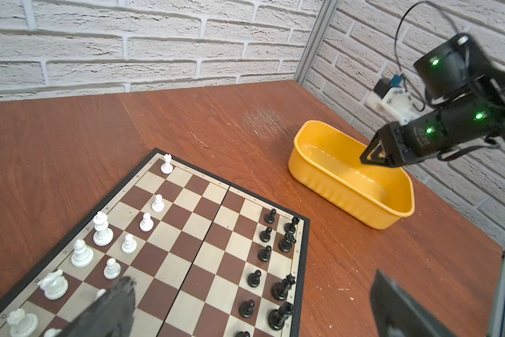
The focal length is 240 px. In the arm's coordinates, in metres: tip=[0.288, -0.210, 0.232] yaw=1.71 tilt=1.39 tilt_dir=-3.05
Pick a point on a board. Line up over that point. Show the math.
Board: at (199, 252)
Going straight down, the gripper lands: below the image
Error right in the image ≈ -0.016 m
Error up in the image ≈ 0.129 m
Image right, in the arm's axes = (cos(yaw), sin(yaw)) = (cos(1.71), sin(1.71)) = (-0.139, 0.990)
Image up, in the arm's axes = (-sin(yaw), cos(yaw)) = (-0.990, -0.139)
Move = error right × image right + error up × image up = -0.016 × (-0.139, 0.990) + 0.129 × (-0.990, -0.139) = (-0.125, -0.034) m
Goal = tip + move = (0.288, -0.210) + (-0.125, -0.034) = (0.163, -0.244) m
Distance to move = √((-0.125)² + (-0.034)²) = 0.130 m
Lined up before moving (within 0.02 m)? 0.130 ≥ 0.02, so no
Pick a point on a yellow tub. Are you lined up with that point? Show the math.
Yellow tub: at (335, 190)
Going straight down, the gripper lands: below the image
Error right in the image ≈ 0.212 m
Error up in the image ≈ 0.269 m
Image right, in the arm's axes = (cos(yaw), sin(yaw)) = (cos(1.71), sin(1.71)) = (-0.139, 0.990)
Image up, in the arm's axes = (-sin(yaw), cos(yaw)) = (-0.990, -0.139)
Move = error right × image right + error up × image up = 0.212 × (-0.139, 0.990) + 0.269 × (-0.990, -0.139) = (-0.296, 0.172) m
Goal = tip + move = (0.288, -0.210) + (-0.296, 0.172) = (-0.008, -0.038) m
Distance to move = √((-0.296)² + 0.172²) = 0.342 m
Lined up (within 0.02 m)? 0.342 ≥ 0.02, so no
